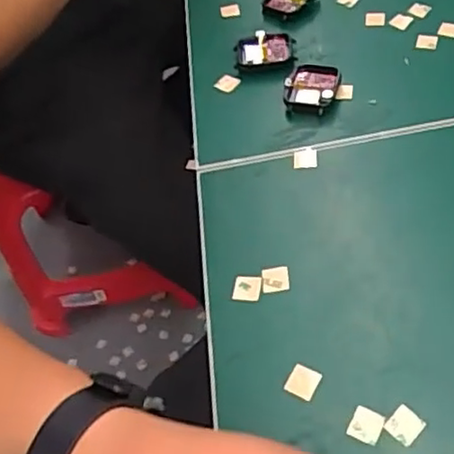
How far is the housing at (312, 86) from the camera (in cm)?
46.9
